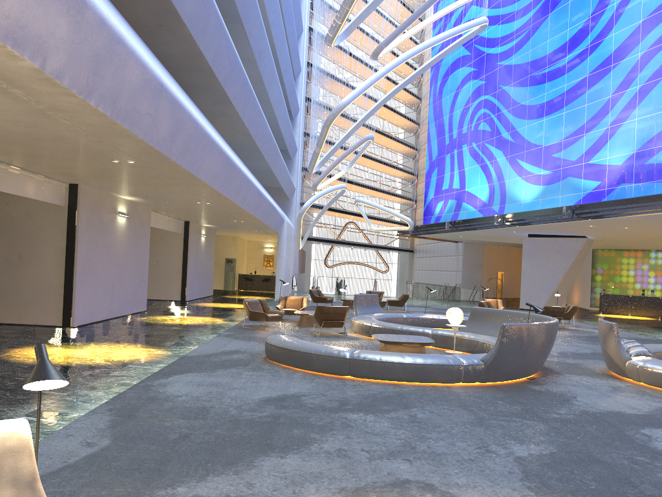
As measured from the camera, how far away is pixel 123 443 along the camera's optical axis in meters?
5.28

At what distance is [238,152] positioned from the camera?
84.8 feet

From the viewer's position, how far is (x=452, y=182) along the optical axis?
35.8 metres

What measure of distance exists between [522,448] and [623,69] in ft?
72.6

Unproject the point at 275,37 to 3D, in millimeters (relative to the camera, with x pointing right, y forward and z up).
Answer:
(-2337, 23949, 9641)

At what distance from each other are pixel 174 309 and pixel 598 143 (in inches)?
728

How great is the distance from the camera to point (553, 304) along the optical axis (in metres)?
30.6

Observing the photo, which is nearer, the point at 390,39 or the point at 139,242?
the point at 139,242

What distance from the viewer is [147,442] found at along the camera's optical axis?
535 centimetres

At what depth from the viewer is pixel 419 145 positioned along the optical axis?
58140 millimetres

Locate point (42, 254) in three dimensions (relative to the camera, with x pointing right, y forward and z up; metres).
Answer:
(-6.91, 13.71, 0.34)

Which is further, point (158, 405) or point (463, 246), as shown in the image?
point (463, 246)

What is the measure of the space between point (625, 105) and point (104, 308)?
20724mm

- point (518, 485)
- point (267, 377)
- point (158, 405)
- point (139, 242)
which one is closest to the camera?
point (518, 485)

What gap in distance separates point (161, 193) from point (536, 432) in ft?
37.7

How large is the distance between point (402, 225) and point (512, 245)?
13.0 meters

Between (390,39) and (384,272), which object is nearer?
(390,39)

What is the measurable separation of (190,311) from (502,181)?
18.9m

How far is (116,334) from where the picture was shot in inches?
504

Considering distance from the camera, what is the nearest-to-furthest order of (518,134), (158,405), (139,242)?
(158,405), (139,242), (518,134)

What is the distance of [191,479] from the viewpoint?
4482mm

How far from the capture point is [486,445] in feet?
18.9

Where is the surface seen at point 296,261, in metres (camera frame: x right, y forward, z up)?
(-2.44, 40.45, 0.45)
